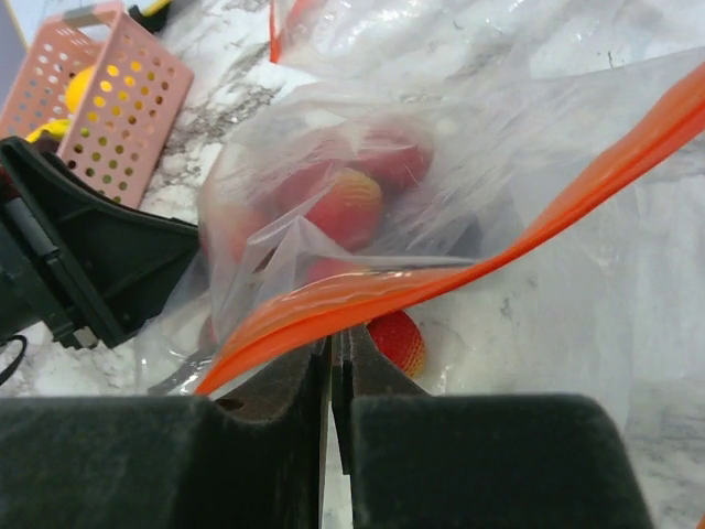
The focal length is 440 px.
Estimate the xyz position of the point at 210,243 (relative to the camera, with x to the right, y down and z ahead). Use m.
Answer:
(-0.075, -0.012, 0.227)

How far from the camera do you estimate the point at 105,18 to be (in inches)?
15.46

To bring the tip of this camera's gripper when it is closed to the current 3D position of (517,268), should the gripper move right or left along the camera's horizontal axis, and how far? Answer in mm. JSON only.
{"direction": "right", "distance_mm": 88}

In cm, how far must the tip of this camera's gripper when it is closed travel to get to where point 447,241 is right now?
10.1

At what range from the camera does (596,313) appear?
19.2 centimetres

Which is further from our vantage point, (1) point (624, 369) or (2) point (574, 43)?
(2) point (574, 43)

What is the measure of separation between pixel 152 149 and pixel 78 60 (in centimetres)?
20.8

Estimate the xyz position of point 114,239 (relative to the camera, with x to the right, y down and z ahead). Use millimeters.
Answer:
(-117, -13, 209)

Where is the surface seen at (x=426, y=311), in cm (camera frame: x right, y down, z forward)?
(3.9, 2.4, 23.6)

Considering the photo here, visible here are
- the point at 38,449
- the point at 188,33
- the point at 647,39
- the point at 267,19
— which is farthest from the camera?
the point at 188,33

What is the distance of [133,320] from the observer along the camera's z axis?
0.217 meters

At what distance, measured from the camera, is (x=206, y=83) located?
419mm

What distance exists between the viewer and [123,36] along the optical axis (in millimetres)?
371

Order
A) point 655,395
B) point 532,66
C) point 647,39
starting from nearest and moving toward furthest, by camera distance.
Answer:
point 655,395
point 647,39
point 532,66

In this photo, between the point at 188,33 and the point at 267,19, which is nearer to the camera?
the point at 267,19

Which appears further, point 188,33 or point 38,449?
point 188,33

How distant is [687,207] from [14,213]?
29.2 centimetres

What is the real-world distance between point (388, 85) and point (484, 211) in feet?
0.395

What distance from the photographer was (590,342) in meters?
0.190

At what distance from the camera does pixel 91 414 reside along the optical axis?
1.30 inches

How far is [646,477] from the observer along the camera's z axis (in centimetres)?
16.8

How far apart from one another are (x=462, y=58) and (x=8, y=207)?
9.94 inches

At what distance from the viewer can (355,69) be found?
312 mm

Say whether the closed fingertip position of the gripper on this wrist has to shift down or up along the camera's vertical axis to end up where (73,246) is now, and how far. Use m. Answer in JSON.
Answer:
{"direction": "up", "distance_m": 0.028}

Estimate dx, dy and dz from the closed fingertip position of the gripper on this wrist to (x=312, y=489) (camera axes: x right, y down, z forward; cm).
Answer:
(-0.1, 2.3, -6.9)

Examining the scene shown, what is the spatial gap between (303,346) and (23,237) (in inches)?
6.37

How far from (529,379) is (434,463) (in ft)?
0.618
